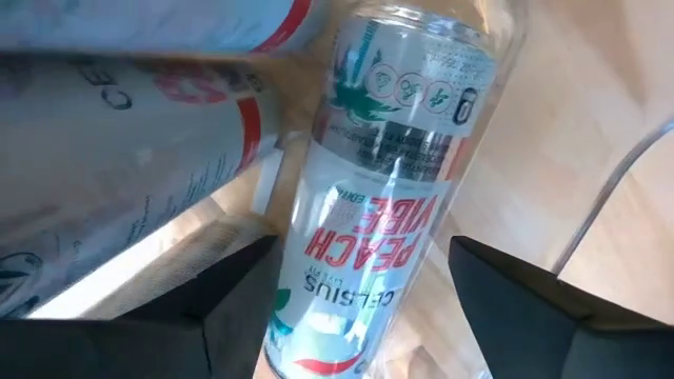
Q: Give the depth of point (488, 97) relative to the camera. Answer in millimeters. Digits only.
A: 130
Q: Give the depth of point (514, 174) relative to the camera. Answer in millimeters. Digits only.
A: 140
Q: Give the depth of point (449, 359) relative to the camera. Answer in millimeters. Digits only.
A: 185
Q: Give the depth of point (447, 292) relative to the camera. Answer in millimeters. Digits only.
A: 168
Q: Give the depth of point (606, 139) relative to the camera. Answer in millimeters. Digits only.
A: 129
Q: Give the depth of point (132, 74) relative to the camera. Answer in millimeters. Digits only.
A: 85
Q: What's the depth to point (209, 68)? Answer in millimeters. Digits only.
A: 113
